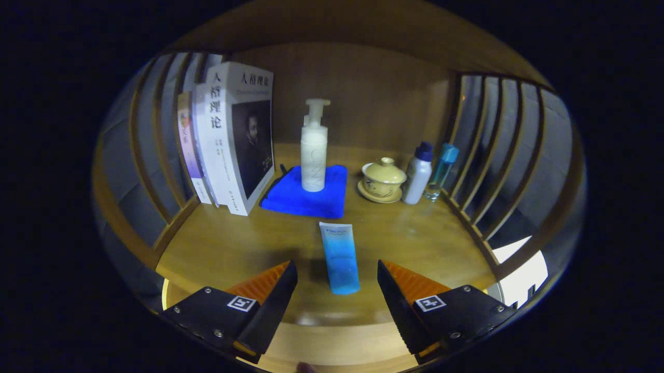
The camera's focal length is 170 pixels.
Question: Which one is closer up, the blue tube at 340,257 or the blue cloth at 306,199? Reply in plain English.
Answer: Should be the blue tube.

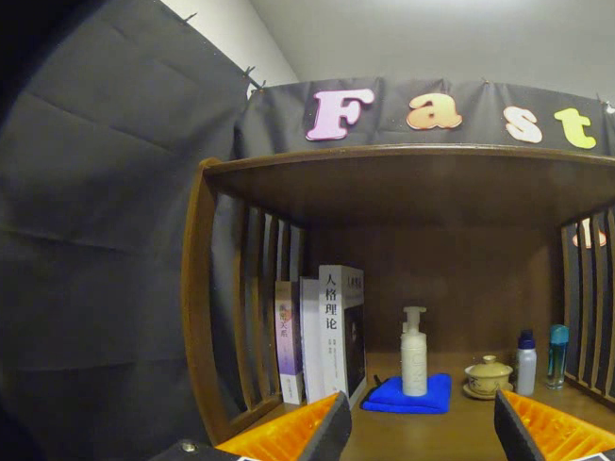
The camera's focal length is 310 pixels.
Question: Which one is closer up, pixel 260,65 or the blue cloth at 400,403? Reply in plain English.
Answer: Should be the blue cloth at 400,403.

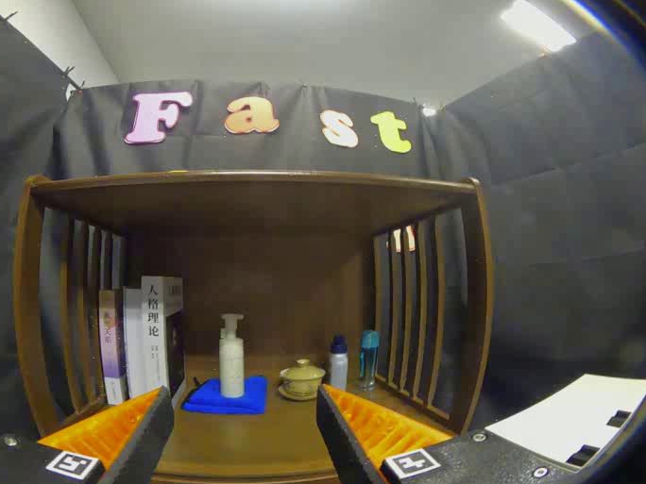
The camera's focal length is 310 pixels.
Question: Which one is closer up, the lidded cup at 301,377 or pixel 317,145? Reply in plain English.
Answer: Should be the lidded cup at 301,377.

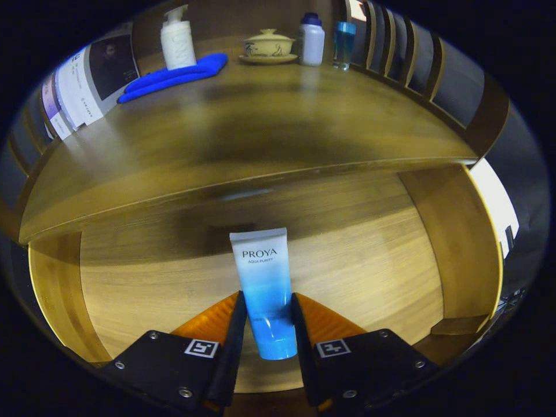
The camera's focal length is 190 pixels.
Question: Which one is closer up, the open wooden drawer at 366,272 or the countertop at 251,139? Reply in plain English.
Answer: Should be the countertop.

